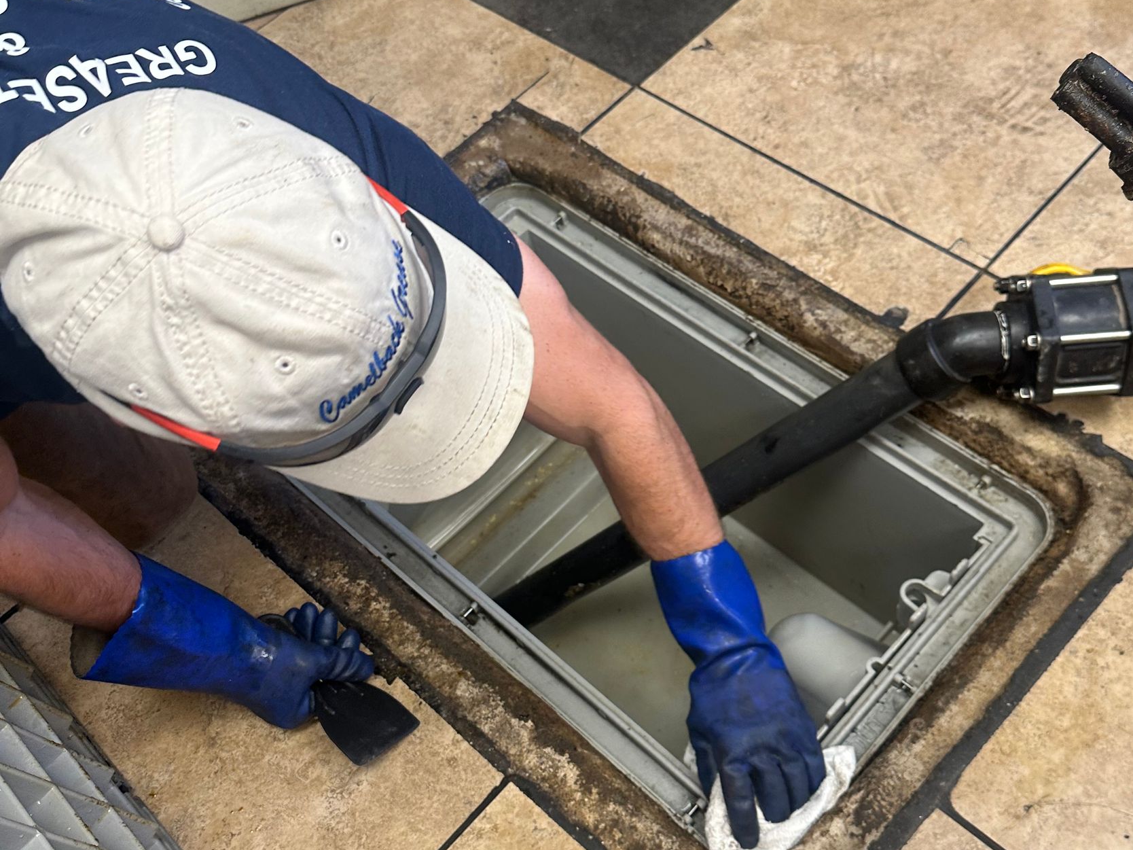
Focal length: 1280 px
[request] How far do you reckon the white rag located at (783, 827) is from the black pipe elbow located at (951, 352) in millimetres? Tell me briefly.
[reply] approx 434 mm
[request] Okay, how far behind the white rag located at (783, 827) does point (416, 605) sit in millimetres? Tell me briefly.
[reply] Around 154 mm deeper.
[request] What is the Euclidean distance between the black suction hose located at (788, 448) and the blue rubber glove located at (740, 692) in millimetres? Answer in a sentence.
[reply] It comes to 242 mm.
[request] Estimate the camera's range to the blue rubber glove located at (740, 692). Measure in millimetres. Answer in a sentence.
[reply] The blue rubber glove located at (740, 692) sits about 1136 mm away.
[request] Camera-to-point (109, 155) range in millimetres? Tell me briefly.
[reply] About 765 mm.
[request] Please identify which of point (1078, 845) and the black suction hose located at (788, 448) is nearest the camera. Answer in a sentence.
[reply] Point (1078, 845) is the nearer one.
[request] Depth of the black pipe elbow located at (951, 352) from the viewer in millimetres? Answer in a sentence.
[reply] The depth is 1125 mm.
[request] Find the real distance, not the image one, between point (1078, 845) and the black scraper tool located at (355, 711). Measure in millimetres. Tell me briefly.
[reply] Best guess: 606 mm.
